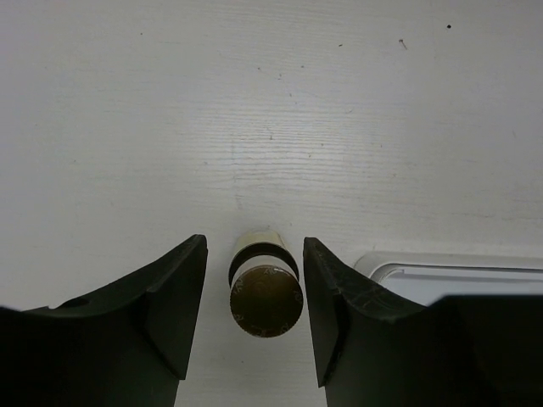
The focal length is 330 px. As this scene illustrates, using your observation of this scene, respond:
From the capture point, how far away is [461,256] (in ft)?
0.90

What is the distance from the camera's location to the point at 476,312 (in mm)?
33

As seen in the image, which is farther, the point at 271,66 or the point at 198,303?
the point at 271,66

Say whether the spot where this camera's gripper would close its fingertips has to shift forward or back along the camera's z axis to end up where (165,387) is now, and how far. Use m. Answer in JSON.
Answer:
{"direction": "back", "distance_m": 0.054}

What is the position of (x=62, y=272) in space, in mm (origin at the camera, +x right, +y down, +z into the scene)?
(-167, 54, 271)

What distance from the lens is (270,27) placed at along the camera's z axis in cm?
28.3

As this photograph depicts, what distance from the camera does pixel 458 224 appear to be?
0.925 ft

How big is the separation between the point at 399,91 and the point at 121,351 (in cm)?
29.1

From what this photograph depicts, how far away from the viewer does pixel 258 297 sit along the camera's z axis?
124 mm

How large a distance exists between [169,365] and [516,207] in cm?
31.1

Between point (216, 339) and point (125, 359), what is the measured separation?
219 millimetres

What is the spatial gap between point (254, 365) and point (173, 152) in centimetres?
18.9

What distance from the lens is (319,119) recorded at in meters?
0.28

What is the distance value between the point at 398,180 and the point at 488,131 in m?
0.09

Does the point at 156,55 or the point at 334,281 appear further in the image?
the point at 156,55

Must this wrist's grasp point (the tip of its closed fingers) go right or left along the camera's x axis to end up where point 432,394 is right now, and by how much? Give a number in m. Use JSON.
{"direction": "right", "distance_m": 0.026}

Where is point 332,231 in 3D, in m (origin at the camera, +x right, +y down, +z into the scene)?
(0.056, 0.021, 0.279)

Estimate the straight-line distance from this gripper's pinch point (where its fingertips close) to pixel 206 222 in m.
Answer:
0.13

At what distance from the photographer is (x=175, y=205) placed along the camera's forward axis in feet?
0.91

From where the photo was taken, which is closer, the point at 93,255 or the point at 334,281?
the point at 334,281

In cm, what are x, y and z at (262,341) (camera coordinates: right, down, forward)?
(-0.2, 11.1, 27.4)

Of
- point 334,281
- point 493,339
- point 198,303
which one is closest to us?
point 493,339

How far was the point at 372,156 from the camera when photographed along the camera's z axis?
0.925 feet

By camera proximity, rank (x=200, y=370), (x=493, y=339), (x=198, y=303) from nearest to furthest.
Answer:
(x=493, y=339) < (x=198, y=303) < (x=200, y=370)

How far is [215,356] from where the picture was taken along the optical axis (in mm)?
273

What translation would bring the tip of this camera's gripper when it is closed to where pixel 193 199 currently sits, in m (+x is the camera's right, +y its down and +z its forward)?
(-0.054, -0.023, 0.127)

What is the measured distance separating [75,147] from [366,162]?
245 mm
